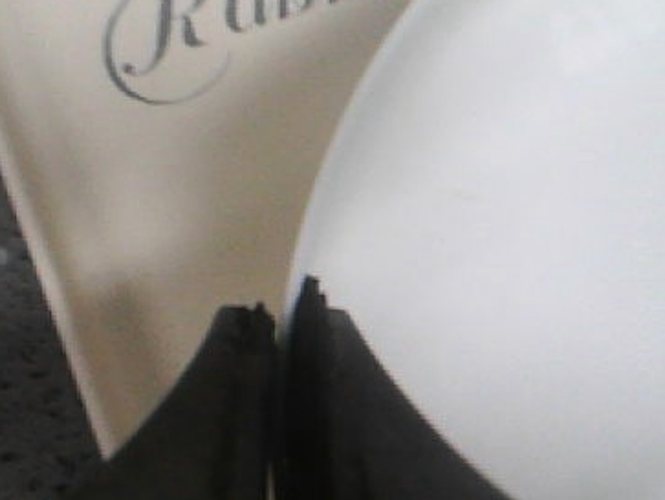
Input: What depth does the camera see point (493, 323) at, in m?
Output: 0.175
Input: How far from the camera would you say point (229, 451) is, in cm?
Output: 8.4
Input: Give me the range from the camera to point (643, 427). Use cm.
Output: 19.2
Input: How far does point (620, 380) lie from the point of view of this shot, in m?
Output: 0.188
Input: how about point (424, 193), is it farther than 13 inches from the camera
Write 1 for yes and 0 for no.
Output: 0
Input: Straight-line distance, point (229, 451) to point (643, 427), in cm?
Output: 13.1
